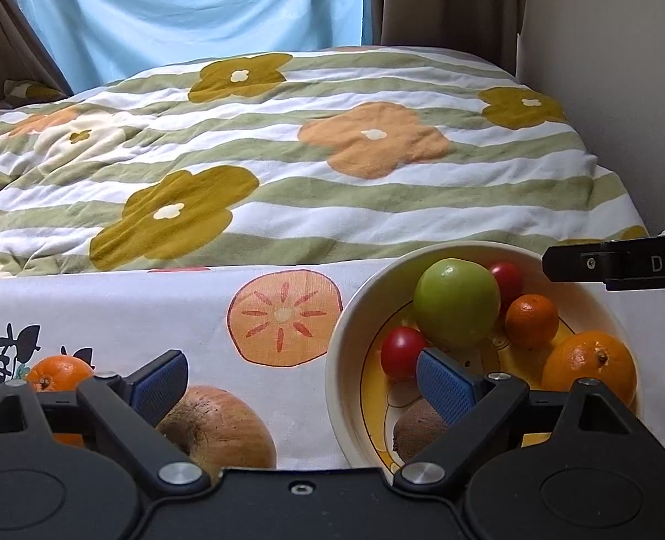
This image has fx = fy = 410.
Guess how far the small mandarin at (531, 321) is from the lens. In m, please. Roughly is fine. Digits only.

0.24

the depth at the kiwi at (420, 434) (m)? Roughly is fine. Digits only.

0.19

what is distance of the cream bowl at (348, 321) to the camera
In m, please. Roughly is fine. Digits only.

0.24

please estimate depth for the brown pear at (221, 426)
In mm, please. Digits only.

171

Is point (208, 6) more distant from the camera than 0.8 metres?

yes

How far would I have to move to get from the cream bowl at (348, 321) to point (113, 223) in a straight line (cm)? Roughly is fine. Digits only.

58

